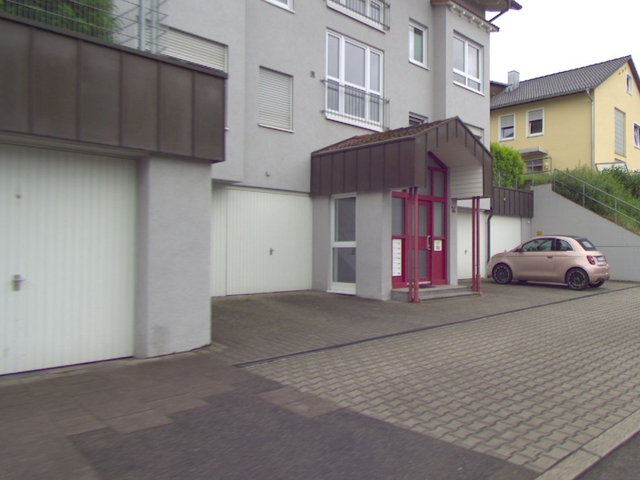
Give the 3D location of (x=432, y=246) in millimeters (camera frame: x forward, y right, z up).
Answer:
(12661, 2779, -144)

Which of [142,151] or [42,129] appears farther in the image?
[142,151]

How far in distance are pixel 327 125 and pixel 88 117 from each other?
809 cm

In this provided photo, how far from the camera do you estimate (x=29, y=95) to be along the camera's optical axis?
552 cm

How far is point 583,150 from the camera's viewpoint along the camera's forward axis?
25520 millimetres

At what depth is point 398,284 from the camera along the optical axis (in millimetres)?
11762

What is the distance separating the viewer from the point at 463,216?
17.4 metres

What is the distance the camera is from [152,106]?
20.7ft

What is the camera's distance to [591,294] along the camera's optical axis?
12.5m

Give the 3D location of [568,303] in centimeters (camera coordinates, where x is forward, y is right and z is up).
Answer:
(1091, 544, -135)

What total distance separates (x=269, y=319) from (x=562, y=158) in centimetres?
2291

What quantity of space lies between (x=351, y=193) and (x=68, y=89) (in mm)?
7283

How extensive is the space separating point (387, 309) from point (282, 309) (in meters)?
1.95

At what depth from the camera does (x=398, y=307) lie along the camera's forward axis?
33.0 ft

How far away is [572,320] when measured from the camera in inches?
340

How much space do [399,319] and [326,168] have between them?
5041mm

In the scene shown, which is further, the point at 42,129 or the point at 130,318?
the point at 130,318

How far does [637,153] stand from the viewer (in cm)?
2925

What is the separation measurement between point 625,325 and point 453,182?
579cm

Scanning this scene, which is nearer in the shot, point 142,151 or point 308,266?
point 142,151

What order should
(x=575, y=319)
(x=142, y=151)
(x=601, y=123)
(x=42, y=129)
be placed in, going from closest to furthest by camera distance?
(x=42, y=129), (x=142, y=151), (x=575, y=319), (x=601, y=123)

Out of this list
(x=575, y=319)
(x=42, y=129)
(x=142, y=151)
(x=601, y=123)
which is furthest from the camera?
(x=601, y=123)

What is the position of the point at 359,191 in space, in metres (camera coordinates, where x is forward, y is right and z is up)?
(11.91, 0.92, 1.06)
